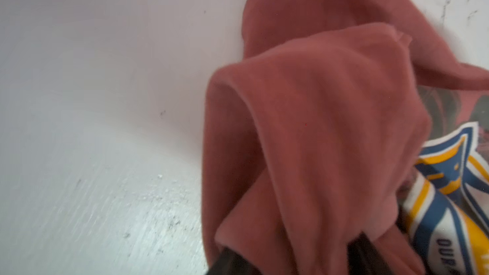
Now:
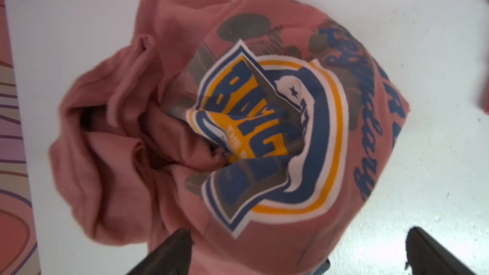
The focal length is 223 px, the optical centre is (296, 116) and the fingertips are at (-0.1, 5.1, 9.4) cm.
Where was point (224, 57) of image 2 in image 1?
[457, 130]
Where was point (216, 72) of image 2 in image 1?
[445, 145]
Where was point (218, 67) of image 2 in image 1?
[448, 141]
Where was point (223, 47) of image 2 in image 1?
[465, 116]
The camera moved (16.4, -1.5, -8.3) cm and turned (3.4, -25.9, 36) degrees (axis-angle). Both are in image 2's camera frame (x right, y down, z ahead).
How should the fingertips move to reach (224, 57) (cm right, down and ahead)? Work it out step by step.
In image 1: (457, 130)
Lens distortion: small
Corrected for the turn = (457, 130) rotated by (-3.4, 25.9, -36) degrees = (655, -49)
Disparity in x = 655 − 224 = 431 px
Pixels from centre = 655 − 296 = 359 px
Depth = (focal length × move right − pixels from centre × move ahead) ÷ disparity = (223 × 16.4 − 359 × (-8.3)) ÷ 431 = (3657.2 − (-2979.7)) ÷ 431 = 6636.9 ÷ 431 = 15.4 cm
Right of the camera ≈ -5.0 cm
Down from the camera ≈ -3.8 cm
Offset = (right, down, depth) − fingertips = (-5.0, -3.8, 15.4) − (-0.1, 5.1, 9.4) = (-4.9, -8.9, 6.0) cm
Between the fingers? no
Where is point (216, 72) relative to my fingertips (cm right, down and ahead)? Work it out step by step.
In image 1: (445, 145)
Lens distortion: small
Corrected for the turn = (445, 145) rotated by (-3.4, 25.9, -36) degrees = (649, -16)
Disparity in x = 649 − 216 = 433 px
Pixels from centre = 649 − 296 = 353 px
Depth = (focal length × move right − pixels from centre × move ahead) ÷ disparity = (223 × 16.4 − 353 × (-8.3)) ÷ 433 = (3657.2 − (-2929.9)) ÷ 433 = 6587.1 ÷ 433 = 15.2 cm
Right of the camera ≈ -5.4 cm
Down from the camera ≈ -2.8 cm
Offset = (right, down, depth) − fingertips = (-5.4, -2.8, 15.2) − (-0.1, 5.1, 9.4) = (-5.3, -7.9, 5.8) cm
Between the fingers? no
